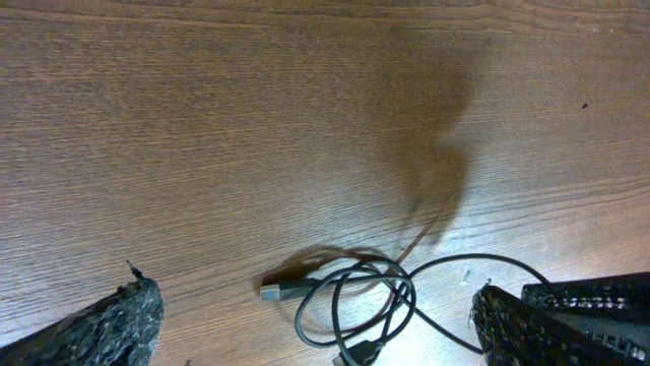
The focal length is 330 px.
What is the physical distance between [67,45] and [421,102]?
19.5 cm

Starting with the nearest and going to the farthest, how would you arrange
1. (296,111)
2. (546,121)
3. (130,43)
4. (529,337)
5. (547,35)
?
(529,337) < (130,43) < (296,111) < (547,35) < (546,121)

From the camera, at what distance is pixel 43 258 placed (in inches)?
6.59

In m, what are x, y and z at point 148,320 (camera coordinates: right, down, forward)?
(-0.047, 0.037, 0.087)

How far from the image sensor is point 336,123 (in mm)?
204

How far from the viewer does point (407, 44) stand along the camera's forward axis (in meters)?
0.20

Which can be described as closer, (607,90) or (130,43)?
(130,43)

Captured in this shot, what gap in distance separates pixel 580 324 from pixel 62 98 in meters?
0.30

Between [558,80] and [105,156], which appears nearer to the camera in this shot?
[105,156]

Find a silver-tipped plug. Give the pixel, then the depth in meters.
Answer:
(270, 293), 0.223 meters

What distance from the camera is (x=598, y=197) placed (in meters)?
0.34

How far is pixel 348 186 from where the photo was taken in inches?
8.77

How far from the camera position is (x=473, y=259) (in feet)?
0.98

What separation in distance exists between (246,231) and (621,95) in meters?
0.35

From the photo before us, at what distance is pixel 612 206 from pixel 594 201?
0.129 feet

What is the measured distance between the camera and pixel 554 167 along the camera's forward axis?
29.9cm

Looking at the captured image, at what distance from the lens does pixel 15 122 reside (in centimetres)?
14.5

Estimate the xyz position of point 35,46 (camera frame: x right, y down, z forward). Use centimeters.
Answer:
(-12.4, -5.9, 14.0)
